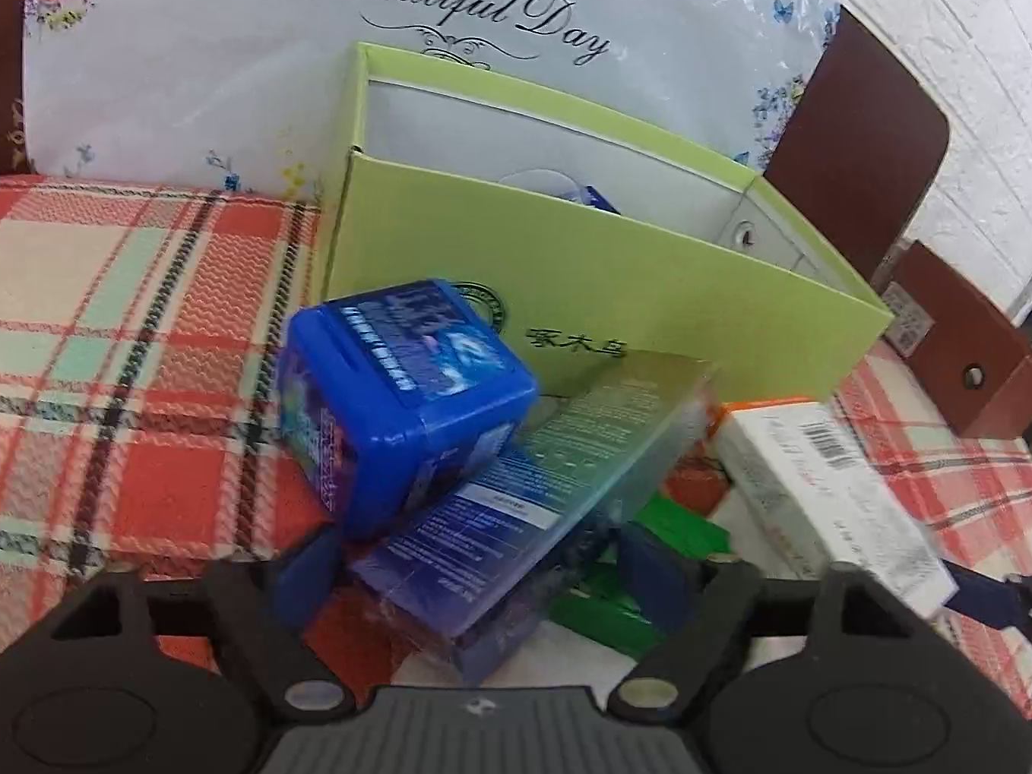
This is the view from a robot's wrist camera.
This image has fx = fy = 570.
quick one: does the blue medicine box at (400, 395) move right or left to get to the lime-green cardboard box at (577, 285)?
Right.

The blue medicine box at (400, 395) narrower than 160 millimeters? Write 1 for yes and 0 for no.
1

